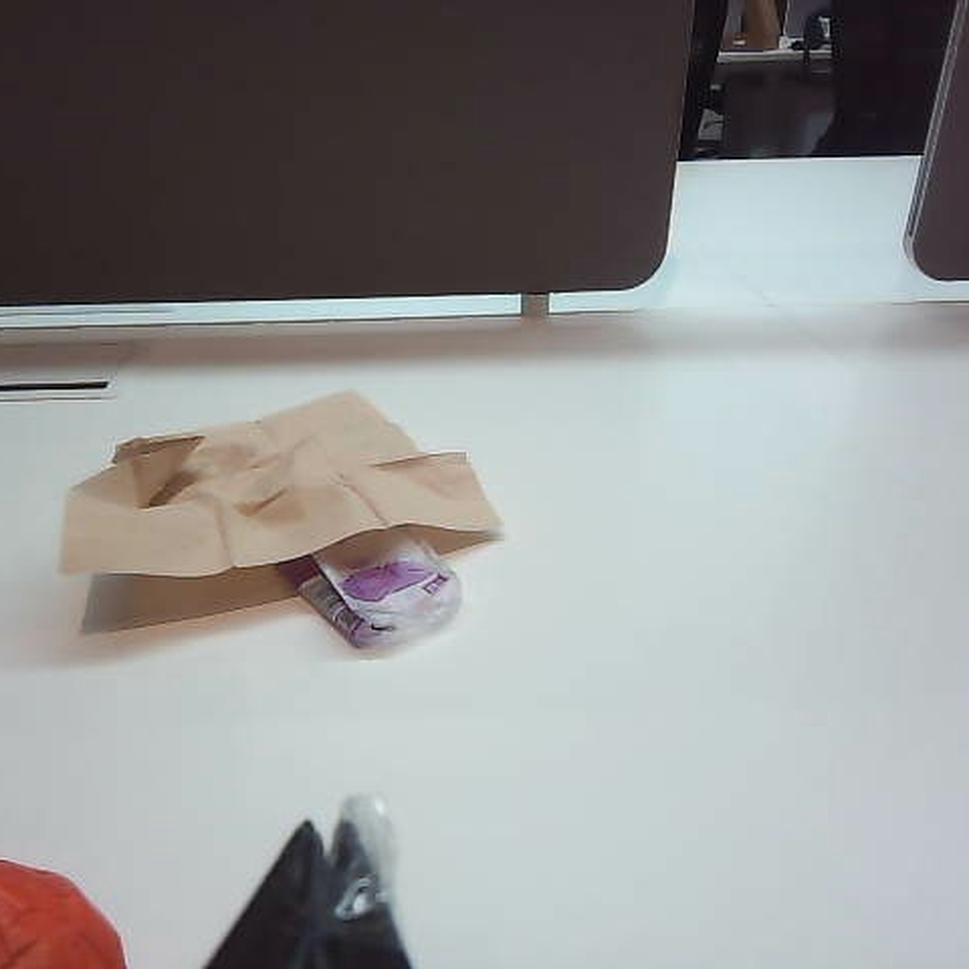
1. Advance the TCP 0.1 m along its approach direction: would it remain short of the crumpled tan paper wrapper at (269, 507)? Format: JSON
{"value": true}
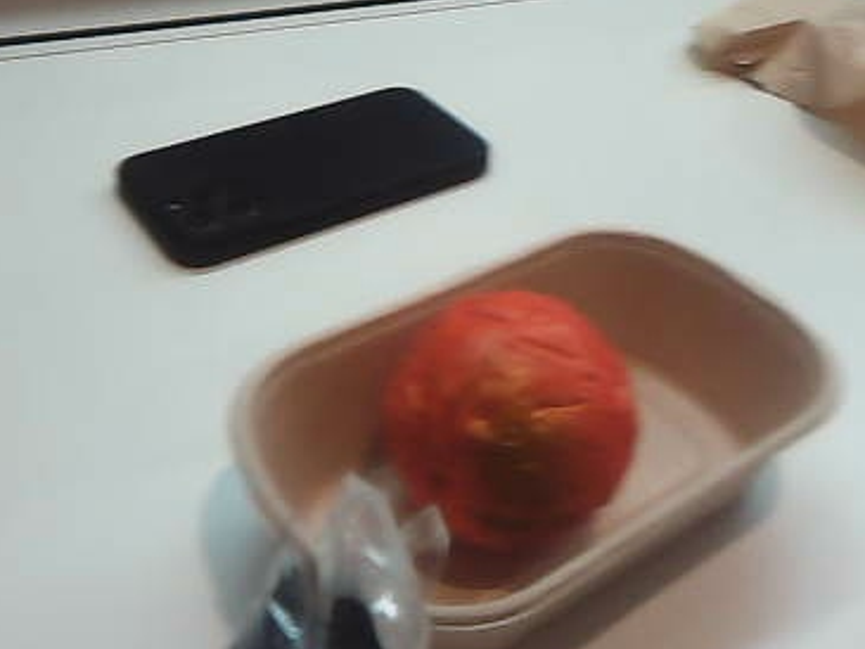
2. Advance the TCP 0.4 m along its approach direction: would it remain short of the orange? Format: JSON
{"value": false}
